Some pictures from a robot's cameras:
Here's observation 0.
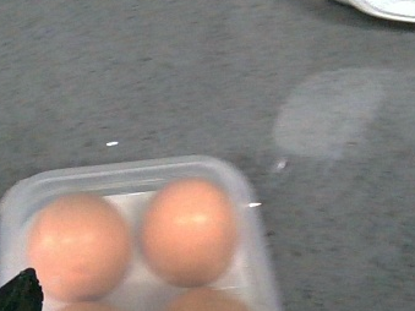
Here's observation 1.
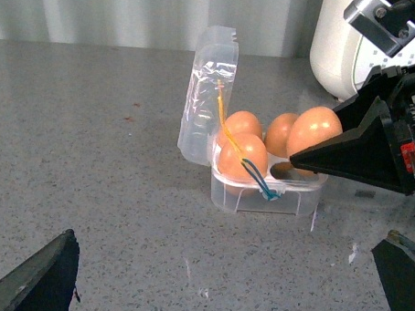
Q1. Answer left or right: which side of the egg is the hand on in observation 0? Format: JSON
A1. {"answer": "right"}

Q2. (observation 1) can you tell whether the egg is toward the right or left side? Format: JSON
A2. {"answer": "right"}

